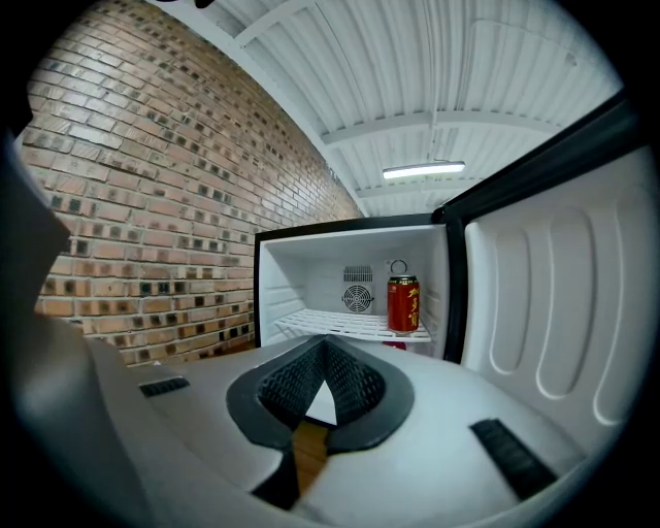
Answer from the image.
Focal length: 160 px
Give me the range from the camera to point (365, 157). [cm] 202.3
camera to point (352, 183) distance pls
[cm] 265.3
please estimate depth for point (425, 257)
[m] 0.295
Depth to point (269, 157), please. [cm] 85.9
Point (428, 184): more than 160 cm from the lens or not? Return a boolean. true
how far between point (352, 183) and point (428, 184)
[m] 1.499
